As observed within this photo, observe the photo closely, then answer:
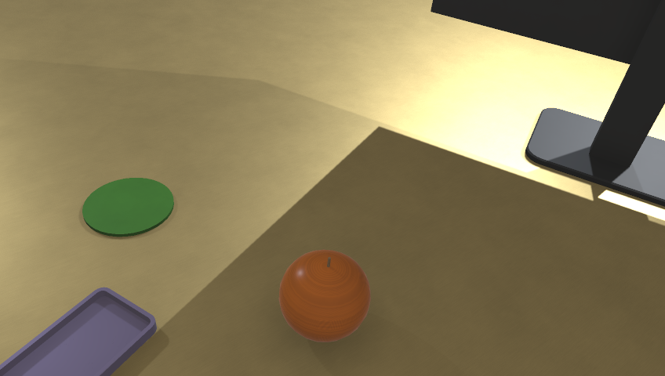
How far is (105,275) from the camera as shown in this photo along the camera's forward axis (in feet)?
1.699

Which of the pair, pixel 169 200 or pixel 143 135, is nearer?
pixel 169 200

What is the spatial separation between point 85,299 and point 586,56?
1003 millimetres

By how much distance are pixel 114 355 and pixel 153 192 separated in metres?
0.216

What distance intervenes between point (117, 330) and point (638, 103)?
0.673 metres

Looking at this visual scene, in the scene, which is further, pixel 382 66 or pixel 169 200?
pixel 382 66

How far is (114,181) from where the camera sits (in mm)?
623

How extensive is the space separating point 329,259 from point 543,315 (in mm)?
239

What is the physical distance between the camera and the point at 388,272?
55.4 cm

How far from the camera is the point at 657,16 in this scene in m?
0.625

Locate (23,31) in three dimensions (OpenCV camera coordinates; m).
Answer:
(-0.538, -0.273, 0.916)

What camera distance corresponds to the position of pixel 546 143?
0.765 m

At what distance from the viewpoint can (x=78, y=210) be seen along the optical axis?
0.585 metres

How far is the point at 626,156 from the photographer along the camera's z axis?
729mm

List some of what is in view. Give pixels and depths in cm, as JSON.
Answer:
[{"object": "coaster", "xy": [128, 207], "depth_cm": 59.0}]

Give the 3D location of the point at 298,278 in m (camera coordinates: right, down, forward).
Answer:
(-0.029, 0.077, 0.447)

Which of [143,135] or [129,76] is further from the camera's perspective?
[129,76]

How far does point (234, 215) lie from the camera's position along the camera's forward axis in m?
0.601
